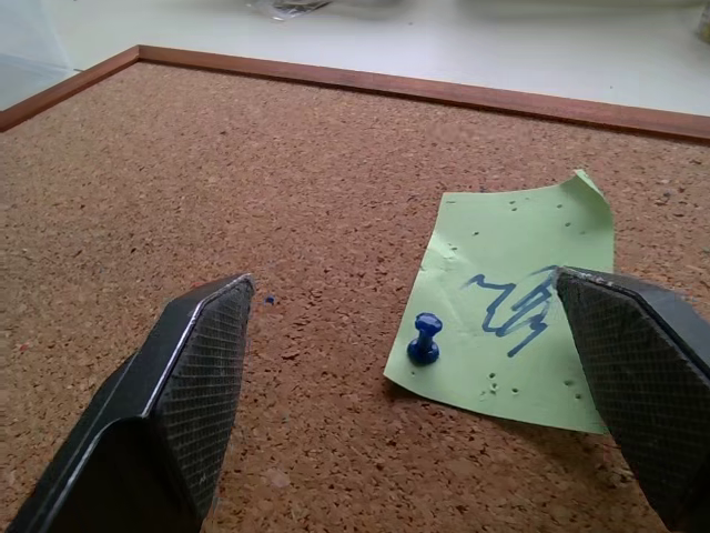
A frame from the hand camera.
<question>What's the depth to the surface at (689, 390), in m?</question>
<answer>0.062</answer>
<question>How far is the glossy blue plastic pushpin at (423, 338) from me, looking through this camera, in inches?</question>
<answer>4.2</answer>
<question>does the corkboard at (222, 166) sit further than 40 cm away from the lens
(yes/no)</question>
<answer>No.</answer>
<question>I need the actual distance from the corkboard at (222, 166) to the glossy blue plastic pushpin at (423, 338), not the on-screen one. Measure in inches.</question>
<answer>4.7</answer>
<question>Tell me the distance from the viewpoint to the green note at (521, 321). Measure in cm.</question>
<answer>11.5</answer>
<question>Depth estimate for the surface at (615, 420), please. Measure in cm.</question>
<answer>8.1</answer>
